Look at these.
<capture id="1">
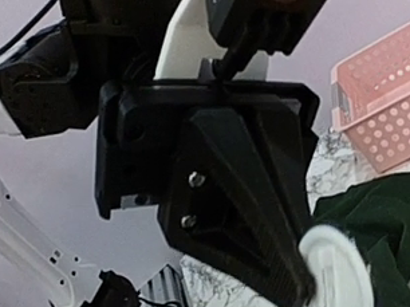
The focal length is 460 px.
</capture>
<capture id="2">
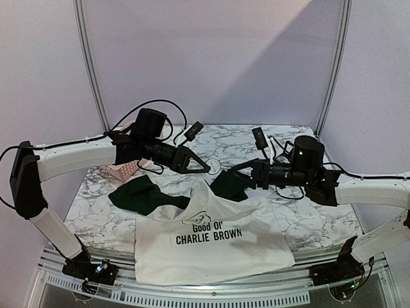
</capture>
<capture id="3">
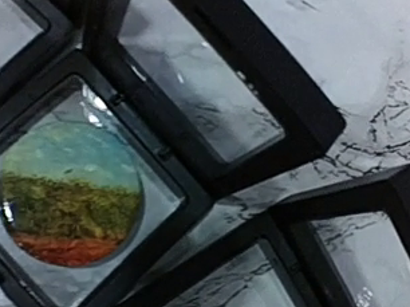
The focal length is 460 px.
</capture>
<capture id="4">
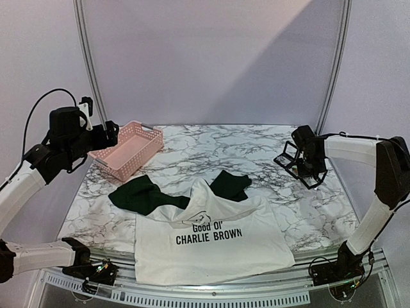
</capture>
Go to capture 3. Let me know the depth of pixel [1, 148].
It's about 13.6 cm away.
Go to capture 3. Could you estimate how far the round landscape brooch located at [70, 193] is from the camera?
I'd say 12.9 cm.
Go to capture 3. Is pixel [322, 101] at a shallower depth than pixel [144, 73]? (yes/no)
yes
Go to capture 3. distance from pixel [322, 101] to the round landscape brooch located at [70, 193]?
Estimated: 7.6 cm.
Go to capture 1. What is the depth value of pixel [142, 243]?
The camera is 77.4 cm from pixel [142, 243].
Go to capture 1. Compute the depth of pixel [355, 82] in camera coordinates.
I'd say 66.9 cm.
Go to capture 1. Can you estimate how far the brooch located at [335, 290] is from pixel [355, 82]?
59.5 cm or so.
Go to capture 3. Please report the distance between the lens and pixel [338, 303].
15.3 cm from the camera.
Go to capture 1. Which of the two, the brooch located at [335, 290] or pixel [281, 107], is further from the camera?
That's pixel [281, 107].
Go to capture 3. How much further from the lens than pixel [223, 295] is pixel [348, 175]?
2.6 cm, approximately.
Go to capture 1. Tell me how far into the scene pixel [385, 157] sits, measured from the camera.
Looks like 51.5 cm.
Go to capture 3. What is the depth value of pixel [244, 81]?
Roughly 9.4 cm from the viewpoint.
